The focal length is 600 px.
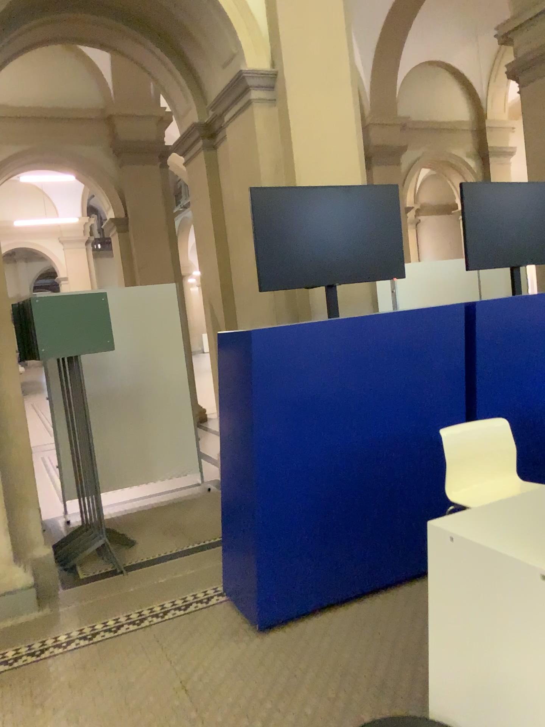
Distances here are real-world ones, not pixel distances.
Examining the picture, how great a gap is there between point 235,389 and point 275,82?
237 cm

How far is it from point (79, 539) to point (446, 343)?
9.14 feet

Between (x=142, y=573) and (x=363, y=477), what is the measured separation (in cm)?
163

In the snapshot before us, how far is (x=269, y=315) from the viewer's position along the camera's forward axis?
174 inches

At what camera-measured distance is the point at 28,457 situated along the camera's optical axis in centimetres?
370

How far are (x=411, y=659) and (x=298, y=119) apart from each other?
3407 mm

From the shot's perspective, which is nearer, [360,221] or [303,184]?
[360,221]

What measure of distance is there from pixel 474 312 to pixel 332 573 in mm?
1645

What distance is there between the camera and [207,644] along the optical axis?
2873mm

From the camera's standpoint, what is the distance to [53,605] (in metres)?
3.49

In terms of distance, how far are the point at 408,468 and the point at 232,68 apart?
301 centimetres

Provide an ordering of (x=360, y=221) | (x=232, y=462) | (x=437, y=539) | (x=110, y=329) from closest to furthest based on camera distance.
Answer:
(x=437, y=539)
(x=232, y=462)
(x=360, y=221)
(x=110, y=329)

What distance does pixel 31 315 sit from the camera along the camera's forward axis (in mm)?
4023

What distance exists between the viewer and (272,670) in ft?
8.53

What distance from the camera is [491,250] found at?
12.6 ft

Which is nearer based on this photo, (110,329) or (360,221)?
(360,221)

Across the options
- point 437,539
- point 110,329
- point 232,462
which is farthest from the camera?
point 110,329

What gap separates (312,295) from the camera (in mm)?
4117

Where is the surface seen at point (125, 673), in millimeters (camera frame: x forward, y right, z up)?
(2703, -666, -1394)

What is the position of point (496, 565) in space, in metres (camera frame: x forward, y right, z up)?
(1.47, 0.54, -0.50)

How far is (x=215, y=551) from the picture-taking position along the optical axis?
4.04 m

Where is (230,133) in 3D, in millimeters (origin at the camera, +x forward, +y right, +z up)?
(4488, -324, 1693)

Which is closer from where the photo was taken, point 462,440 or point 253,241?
point 462,440
